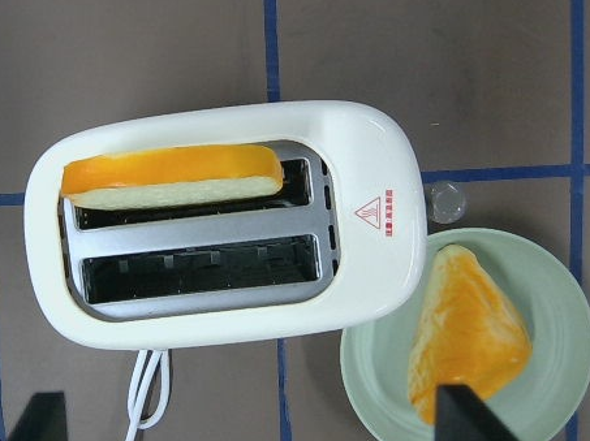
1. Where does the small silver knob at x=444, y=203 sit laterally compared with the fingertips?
0.186 m right
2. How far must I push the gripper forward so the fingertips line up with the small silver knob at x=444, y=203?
0.338 m
